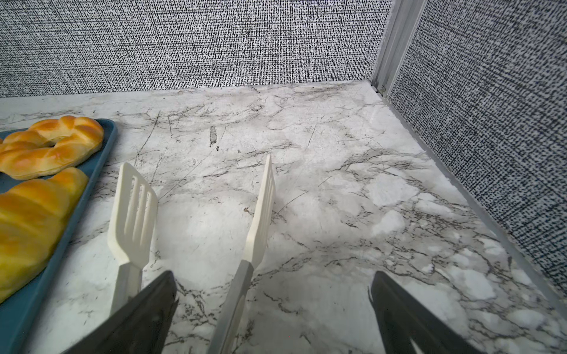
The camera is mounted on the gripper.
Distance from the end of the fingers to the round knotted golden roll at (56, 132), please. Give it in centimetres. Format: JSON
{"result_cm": 35}
